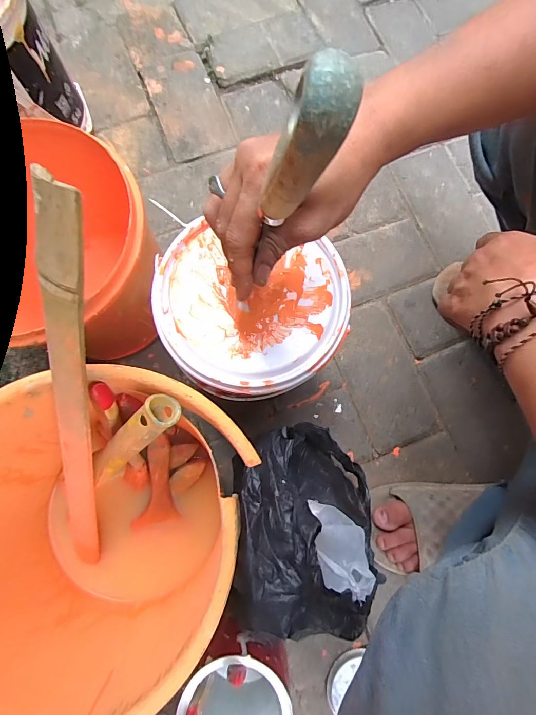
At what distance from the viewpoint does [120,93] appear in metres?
0.599

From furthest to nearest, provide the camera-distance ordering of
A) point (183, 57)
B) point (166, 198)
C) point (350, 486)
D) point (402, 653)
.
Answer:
1. point (183, 57)
2. point (166, 198)
3. point (350, 486)
4. point (402, 653)

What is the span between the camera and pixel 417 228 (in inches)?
22.22

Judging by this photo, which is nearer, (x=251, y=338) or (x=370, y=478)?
(x=251, y=338)

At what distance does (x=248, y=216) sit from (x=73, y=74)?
0.641m

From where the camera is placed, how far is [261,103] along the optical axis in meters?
0.596

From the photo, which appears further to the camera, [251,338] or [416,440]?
[416,440]

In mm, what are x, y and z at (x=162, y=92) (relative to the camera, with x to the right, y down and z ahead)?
(-176, -441, 594)

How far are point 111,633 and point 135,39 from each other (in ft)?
2.857

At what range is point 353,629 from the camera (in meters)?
0.287

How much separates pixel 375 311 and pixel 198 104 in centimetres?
45.1

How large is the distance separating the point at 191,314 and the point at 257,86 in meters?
0.504

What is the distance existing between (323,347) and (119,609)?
35.1cm

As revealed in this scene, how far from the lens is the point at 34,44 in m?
0.452

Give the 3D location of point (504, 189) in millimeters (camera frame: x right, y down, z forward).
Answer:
(214, -152, 323)

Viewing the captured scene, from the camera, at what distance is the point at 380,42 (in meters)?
0.641

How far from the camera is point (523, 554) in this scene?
8.11 inches

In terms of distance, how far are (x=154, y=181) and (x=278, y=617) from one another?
1.949ft

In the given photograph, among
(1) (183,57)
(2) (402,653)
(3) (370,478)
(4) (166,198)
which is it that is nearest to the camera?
(2) (402,653)

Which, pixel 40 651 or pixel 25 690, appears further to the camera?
pixel 40 651

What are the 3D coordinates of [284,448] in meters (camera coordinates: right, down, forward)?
(0.016, 0.091, 0.355)

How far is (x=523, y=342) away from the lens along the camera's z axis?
0.655ft

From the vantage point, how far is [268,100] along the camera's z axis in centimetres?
59.8
